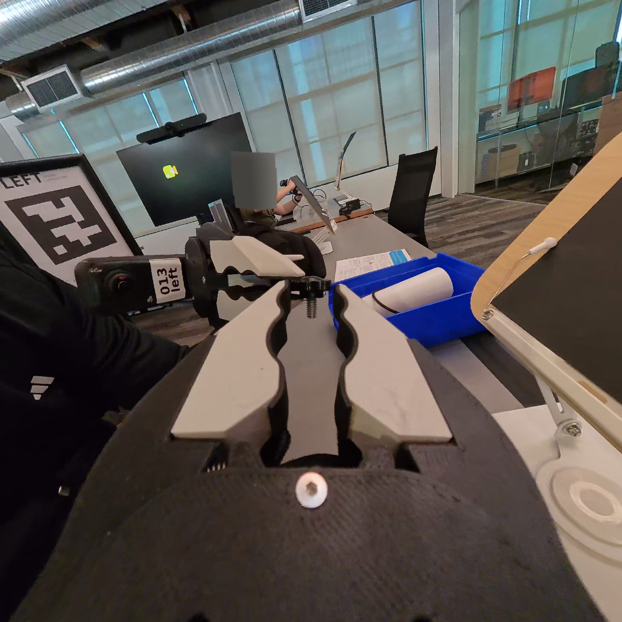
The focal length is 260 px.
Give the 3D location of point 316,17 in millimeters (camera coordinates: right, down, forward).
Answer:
(62, -3637, 3228)

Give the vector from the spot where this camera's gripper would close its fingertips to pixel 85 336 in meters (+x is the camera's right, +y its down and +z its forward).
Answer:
(-0.306, 0.049, 0.200)

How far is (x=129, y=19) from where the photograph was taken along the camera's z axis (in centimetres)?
294.2

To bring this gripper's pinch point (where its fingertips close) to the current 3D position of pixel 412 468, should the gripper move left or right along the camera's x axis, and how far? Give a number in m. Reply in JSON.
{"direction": "right", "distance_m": 0.022}

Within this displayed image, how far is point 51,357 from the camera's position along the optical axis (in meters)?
0.318

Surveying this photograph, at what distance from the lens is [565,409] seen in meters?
0.288

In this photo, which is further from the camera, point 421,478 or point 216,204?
point 216,204

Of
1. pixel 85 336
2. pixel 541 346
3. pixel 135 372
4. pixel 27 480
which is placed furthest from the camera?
pixel 135 372

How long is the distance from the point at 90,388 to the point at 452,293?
2.147 ft

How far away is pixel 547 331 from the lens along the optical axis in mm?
217

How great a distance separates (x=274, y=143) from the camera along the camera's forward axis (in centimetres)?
456.5

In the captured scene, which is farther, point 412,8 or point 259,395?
point 412,8

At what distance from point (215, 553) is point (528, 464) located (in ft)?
1.254

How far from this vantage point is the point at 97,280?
193mm

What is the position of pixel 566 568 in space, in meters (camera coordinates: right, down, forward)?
(0.043, 0.043, 0.044)

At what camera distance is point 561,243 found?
0.245m

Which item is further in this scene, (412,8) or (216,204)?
(412,8)

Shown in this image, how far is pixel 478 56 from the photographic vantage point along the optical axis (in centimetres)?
380.0

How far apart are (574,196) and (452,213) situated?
4152 mm

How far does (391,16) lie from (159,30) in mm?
3320

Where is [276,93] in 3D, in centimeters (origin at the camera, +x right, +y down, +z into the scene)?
(-55.7, -355.3, 425.6)

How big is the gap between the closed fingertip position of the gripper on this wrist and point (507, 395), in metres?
0.381

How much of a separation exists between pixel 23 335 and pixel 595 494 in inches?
24.34

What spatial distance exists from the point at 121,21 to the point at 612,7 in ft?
20.204

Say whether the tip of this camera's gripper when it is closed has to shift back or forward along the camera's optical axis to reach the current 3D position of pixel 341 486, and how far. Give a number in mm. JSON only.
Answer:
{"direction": "back", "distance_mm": 102}

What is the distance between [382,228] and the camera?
143.0cm

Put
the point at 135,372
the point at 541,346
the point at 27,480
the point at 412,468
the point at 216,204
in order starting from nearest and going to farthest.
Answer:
1. the point at 412,468
2. the point at 541,346
3. the point at 27,480
4. the point at 135,372
5. the point at 216,204
